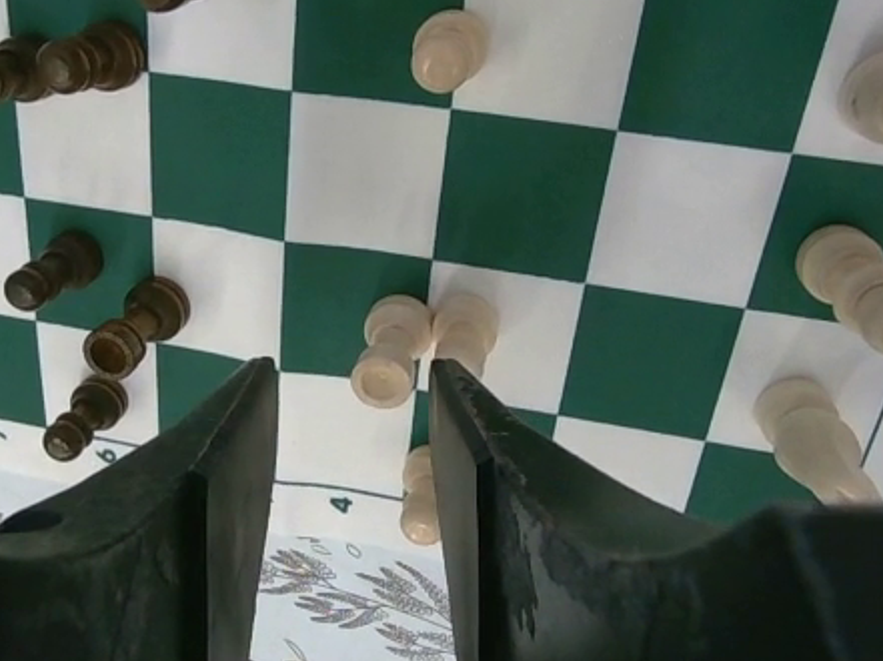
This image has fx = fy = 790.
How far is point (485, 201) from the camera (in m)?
0.19
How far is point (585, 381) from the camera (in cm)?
19.8
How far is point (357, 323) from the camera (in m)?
0.20
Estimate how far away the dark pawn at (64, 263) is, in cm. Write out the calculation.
Actual size: about 2.8 cm
Endpoints: (4, 294), (99, 247)
Apparent size = sqrt((99 - 4)^2 + (294 - 247)^2) = 106 px
Distance from the camera = focal length * actual size / apparent size = 790 * 2.8 / 106 = 20.9 cm
